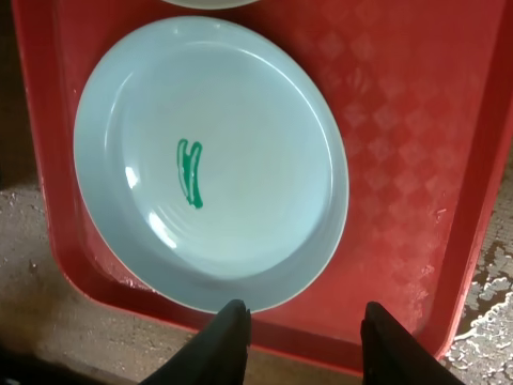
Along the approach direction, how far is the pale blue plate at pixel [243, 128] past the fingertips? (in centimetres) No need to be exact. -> 14 centimetres.
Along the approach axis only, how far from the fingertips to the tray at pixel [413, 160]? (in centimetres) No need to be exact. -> 12 centimetres.
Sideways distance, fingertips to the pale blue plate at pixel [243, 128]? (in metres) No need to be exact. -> Left: 0.04 metres.
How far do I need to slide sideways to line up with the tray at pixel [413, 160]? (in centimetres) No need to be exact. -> Right: 6 centimetres.
